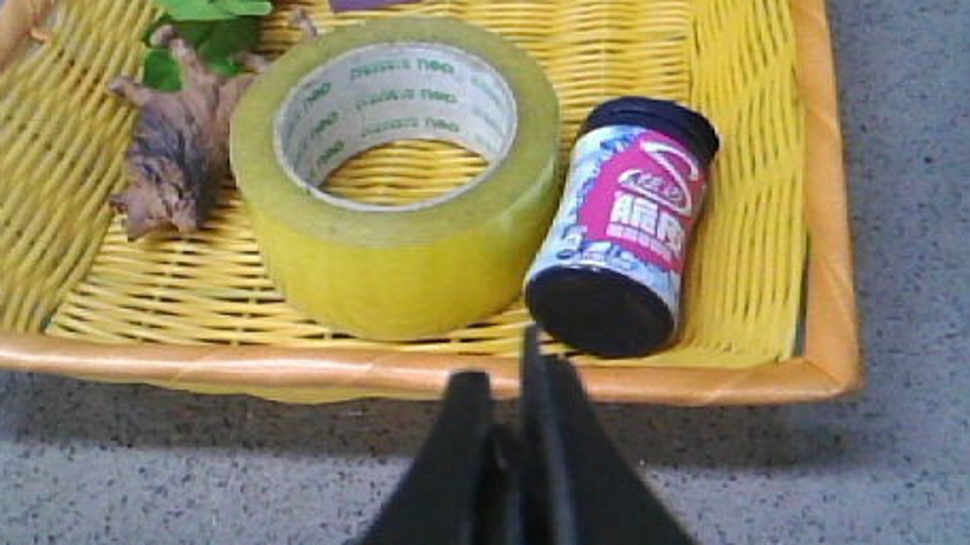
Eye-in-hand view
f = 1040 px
Does the pink label at x=641, y=205 measure less than 5 centimetres from side to side? Reply YES or NO.

YES

The pink label at x=641, y=205 to the ginger-like root at x=177, y=152, how far? Answer in centimeters. Leave out the unit.

16.4

